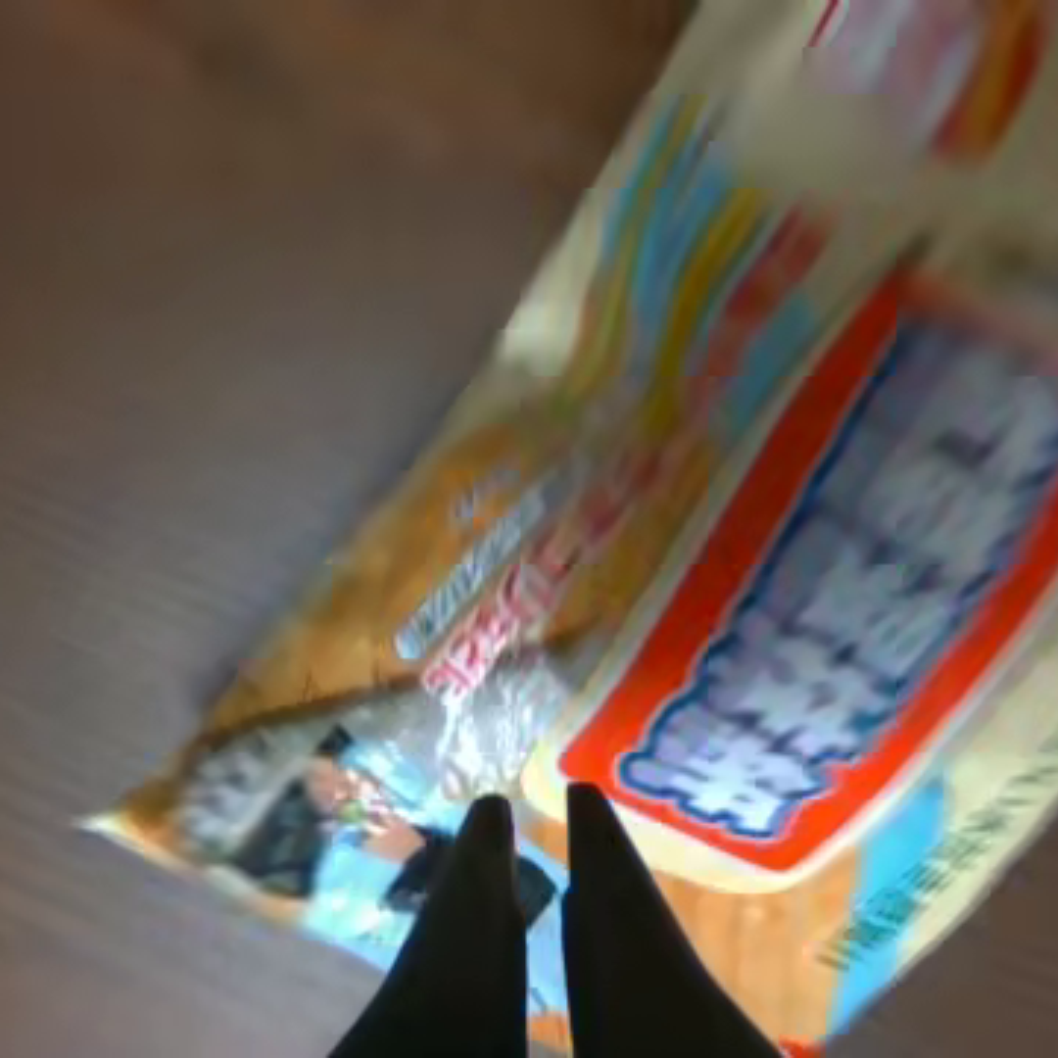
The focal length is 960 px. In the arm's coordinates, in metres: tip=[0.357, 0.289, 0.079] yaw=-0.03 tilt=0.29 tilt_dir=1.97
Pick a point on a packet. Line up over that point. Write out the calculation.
Packet: at (980, 333)
Spot straight below the gripper: (563, 662)
Gap right in the image: about 0.062 m
Gap up in the image: about 0.056 m
Image right, in the arm's axes = (cos(yaw), sin(yaw)) = (cos(-0.03), sin(-0.03)) = (1.000, -0.030)
Image up, in the arm's axes = (-sin(yaw), cos(yaw)) = (0.030, 1.000)
Move = gap right * image right + gap up * image up = 0.062 * (1.000, -0.030) + 0.056 * (0.030, 1.000) = (0.064, 0.054) m
Target = tip + move = (0.357, 0.289) + (0.064, 0.054) = (0.421, 0.343) m
Length of the move = sqrt(0.064^2 + 0.054^2) = 0.084 m
Already lined up (within 0.02 m)? 0.084 >= 0.02, so no
